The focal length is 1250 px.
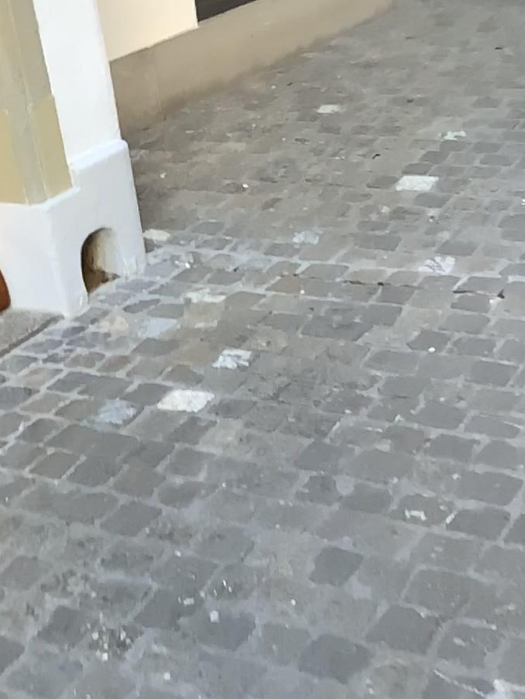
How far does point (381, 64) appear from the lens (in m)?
4.90

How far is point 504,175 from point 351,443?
1560mm

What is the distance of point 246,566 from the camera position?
2146 millimetres

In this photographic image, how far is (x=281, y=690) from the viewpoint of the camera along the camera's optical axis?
185 cm

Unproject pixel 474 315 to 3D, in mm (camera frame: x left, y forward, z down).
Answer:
(-493, 2931, -77)

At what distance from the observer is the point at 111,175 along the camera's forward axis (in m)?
3.23

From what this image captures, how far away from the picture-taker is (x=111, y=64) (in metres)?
4.53

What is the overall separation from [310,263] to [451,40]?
7.01 feet

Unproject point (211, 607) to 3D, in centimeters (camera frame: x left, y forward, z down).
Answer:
(8, 205, 43)

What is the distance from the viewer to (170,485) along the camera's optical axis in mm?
2407

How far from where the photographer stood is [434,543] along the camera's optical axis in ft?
7.04

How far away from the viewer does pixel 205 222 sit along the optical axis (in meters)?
3.68

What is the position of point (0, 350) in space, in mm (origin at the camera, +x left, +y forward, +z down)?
(642, 3039, 3)

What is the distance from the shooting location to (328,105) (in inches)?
178
